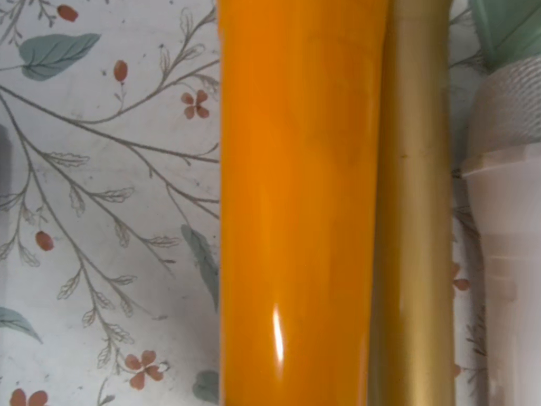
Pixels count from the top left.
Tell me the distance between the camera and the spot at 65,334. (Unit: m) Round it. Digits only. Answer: 0.14
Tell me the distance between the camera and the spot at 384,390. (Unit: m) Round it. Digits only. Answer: 0.12
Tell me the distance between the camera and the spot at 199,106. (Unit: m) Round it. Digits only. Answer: 0.16
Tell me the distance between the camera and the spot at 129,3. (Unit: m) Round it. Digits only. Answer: 0.16
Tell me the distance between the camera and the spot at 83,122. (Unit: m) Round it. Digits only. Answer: 0.15
